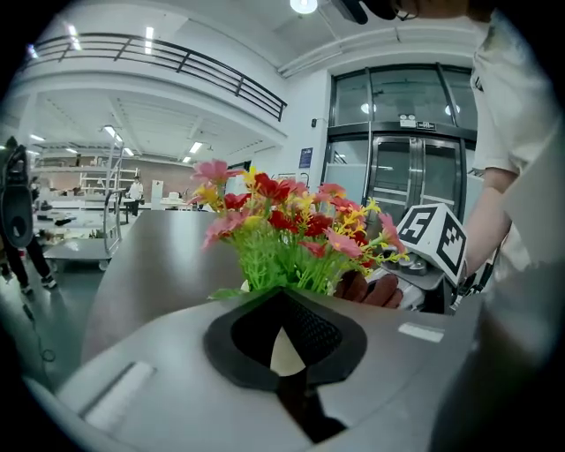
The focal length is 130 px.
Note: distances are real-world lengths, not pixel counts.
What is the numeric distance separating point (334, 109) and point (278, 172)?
2.19m

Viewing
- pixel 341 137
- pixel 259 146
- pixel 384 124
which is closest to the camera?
pixel 384 124

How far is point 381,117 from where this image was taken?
1938mm

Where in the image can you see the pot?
[287,350]

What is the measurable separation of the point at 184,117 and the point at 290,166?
2843 mm

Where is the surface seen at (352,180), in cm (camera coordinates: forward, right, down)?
(245.4, 143.5, -87.2)

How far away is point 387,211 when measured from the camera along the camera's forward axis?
201.1cm

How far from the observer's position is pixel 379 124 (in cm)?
188.6

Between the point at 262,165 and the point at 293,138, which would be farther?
the point at 262,165

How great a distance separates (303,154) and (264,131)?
1.05 meters

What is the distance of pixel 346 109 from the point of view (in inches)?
95.63

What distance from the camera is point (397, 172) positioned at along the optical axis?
1846 mm

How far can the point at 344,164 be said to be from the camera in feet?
8.39

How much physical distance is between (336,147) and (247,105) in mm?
2147

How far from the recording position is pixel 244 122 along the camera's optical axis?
2.32m

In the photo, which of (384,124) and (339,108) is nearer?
(384,124)

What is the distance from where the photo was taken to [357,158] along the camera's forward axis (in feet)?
7.83

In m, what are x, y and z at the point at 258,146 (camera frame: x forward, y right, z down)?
(3.783, -0.743, -2.416)
